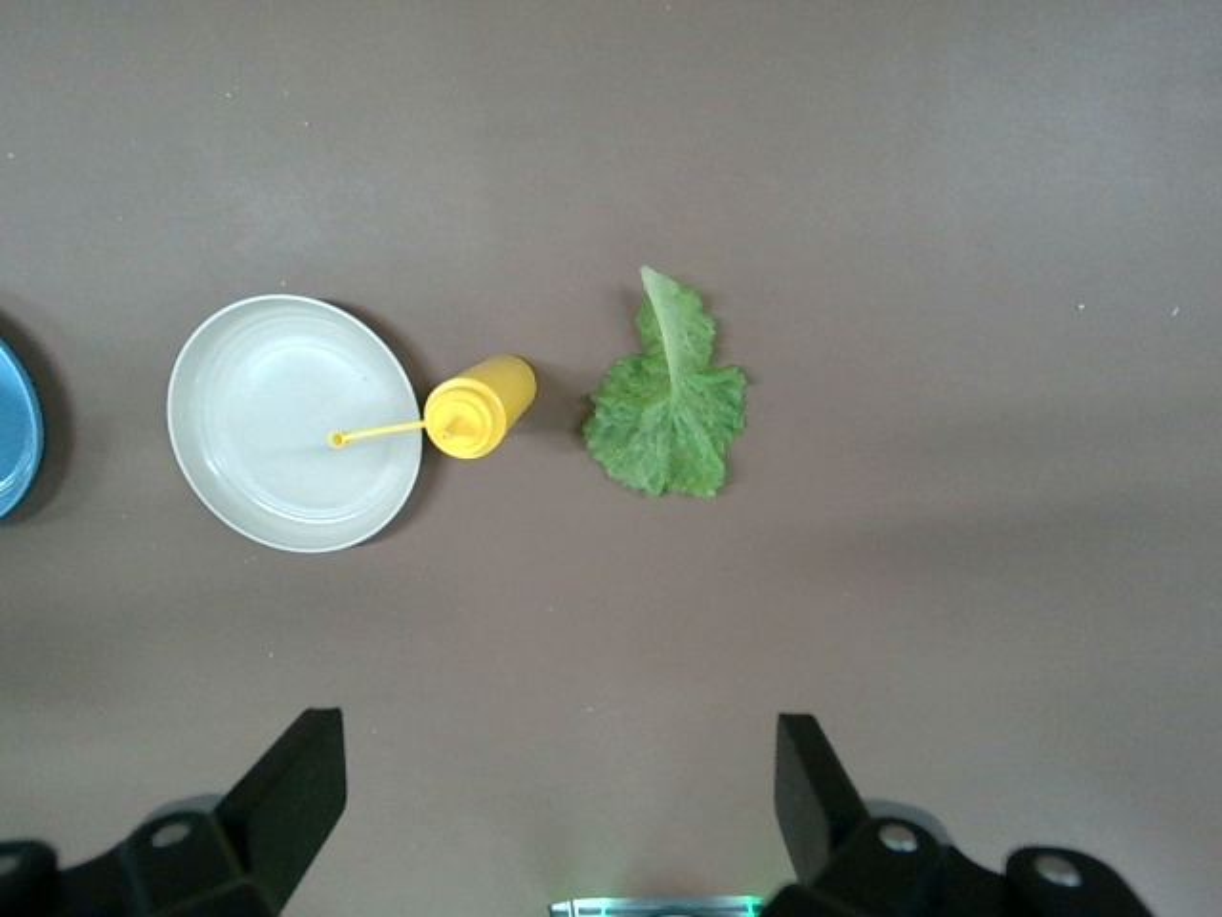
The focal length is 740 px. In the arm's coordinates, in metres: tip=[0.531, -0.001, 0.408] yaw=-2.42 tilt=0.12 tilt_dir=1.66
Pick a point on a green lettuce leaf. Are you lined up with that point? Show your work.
Green lettuce leaf: at (663, 421)
Where the gripper would land: (634, 429)
Gap right in the image ≈ 0.022 m
Gap up in the image ≈ 0.006 m
Image right, in the arm's axes = (cos(yaw), sin(yaw)) = (cos(-2.42), sin(-2.42)) = (-0.751, -0.661)
Image up, in the arm's axes = (-sin(yaw), cos(yaw)) = (0.661, -0.751)
Move = gap right × image right + gap up × image up = 0.022 × (-0.751, -0.661) + 0.006 × (0.661, -0.751) = (-0.013, -0.019) m
Goal = tip + move = (0.531, -0.001) + (-0.013, -0.019) = (0.518, -0.020) m
Length of the move = √((-0.013)² + (-0.019)²) = 0.023 m
Lined up (within 0.02 m)? 0.023 ≥ 0.02, so no
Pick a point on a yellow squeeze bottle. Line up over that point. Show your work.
Yellow squeeze bottle: at (472, 409)
Where the gripper would land: (634, 429)
Gap right in the image ≈ -0.085 m
Gap up in the image ≈ 0.034 m
Image right, in the arm's axes = (cos(yaw), sin(yaw)) = (cos(-2.42), sin(-2.42)) = (-0.751, -0.661)
Image up, in the arm's axes = (-sin(yaw), cos(yaw)) = (0.661, -0.751)
Move = gap right × image right + gap up × image up = -0.085 × (-0.751, -0.661) + 0.034 × (0.661, -0.751) = (0.086, 0.031) m
Goal = tip + move = (0.531, -0.001) + (0.086, 0.031) = (0.617, 0.030) m
Length of the move = √(0.086² + 0.031²) = 0.091 m
Lined up before moving (within 0.02 m)? 0.091 ≥ 0.02, so no
